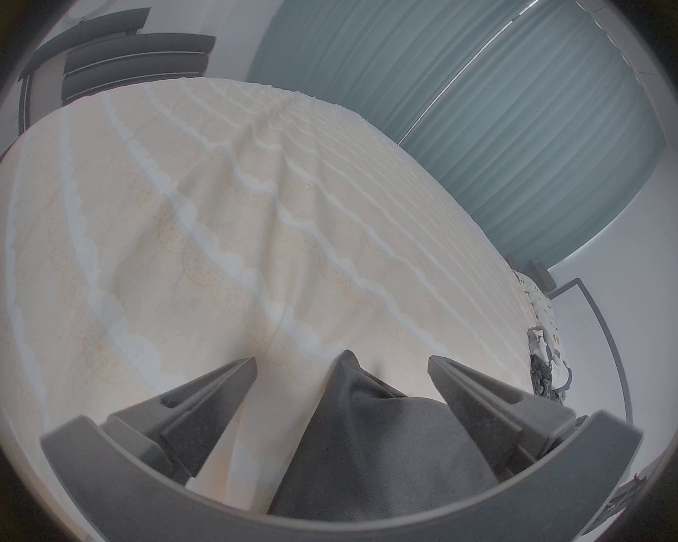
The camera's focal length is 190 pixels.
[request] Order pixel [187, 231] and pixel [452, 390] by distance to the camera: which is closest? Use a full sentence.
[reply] Of the two, pixel [187, 231] and pixel [452, 390], the one nearest the camera is pixel [452, 390].
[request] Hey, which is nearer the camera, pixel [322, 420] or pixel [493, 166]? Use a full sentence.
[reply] In the depth comparison of pixel [322, 420] and pixel [493, 166], the closer one is pixel [322, 420].
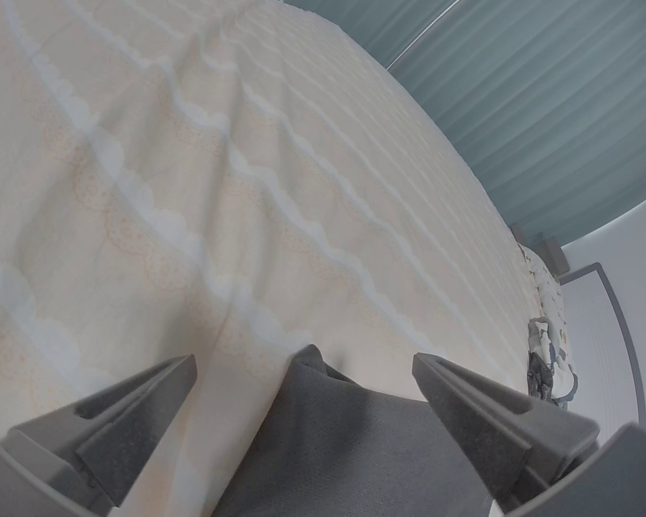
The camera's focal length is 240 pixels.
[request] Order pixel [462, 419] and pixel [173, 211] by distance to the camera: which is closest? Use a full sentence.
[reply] Of the two, pixel [462, 419] and pixel [173, 211], the one nearest the camera is pixel [462, 419].
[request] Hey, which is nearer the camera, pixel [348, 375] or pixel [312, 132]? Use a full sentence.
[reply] In the depth comparison of pixel [348, 375] and pixel [312, 132], the closer one is pixel [348, 375].
